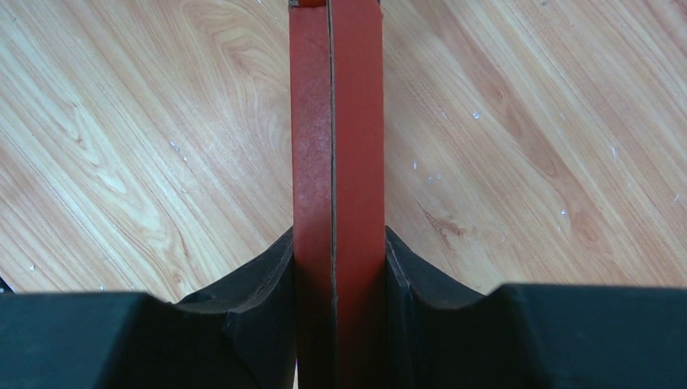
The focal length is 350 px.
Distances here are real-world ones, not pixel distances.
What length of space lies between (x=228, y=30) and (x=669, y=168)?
238 millimetres

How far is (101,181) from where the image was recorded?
0.590 ft

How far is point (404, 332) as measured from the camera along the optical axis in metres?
0.078

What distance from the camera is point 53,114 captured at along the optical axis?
177 mm

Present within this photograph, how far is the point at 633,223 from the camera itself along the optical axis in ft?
0.597

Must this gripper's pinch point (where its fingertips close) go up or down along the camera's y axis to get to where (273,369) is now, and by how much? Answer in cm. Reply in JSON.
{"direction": "down", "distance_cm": 2.5}

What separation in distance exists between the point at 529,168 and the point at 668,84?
82 mm

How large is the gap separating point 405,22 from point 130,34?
0.140 metres

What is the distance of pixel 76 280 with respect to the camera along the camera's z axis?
0.602ft

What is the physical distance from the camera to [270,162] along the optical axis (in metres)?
0.179

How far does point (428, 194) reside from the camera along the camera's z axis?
18.1 centimetres

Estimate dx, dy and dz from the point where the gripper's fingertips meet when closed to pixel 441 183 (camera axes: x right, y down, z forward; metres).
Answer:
(0.059, -0.023, 0.031)

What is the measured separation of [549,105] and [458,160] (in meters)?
0.055

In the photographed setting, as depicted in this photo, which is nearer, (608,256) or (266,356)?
(266,356)

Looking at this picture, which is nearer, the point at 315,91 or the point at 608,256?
the point at 315,91

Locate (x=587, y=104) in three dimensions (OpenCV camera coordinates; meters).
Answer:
(0.128, -0.046, 0.177)

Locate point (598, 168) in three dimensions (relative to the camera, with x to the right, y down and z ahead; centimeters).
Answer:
(13.5, -1.3, 18.0)

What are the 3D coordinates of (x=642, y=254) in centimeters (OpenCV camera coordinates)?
(16.1, 3.3, 18.3)

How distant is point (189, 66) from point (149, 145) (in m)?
0.046

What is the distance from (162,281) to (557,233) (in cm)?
21.1

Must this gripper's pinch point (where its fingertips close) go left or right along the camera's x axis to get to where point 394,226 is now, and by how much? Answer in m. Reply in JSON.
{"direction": "right", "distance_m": 0.035}

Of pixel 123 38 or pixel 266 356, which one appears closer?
pixel 266 356

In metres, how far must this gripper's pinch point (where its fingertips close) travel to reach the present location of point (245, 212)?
0.055

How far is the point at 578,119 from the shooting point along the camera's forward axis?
7.00 inches

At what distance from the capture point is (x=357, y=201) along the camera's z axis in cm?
9.0
